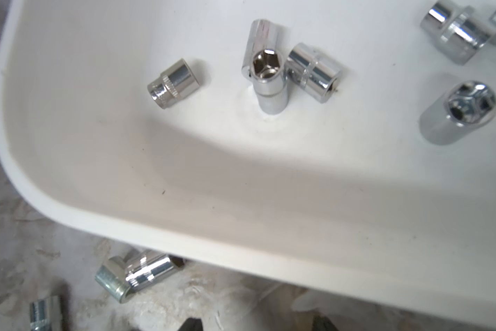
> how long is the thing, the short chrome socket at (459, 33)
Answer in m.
0.029 m.
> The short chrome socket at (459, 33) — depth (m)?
0.109 m.
